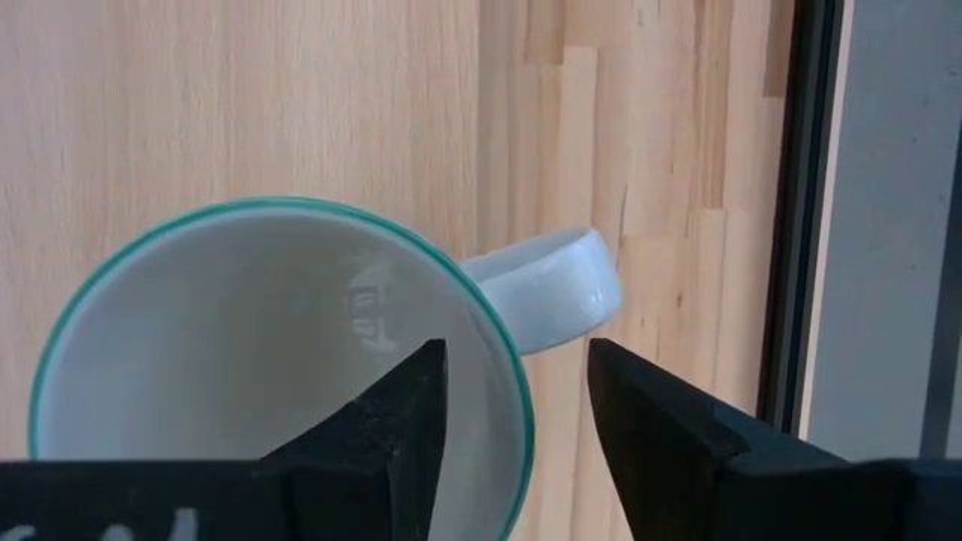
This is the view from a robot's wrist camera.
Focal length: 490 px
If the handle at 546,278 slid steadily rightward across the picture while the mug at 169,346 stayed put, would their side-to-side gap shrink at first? no
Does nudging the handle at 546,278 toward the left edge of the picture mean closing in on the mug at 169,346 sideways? yes
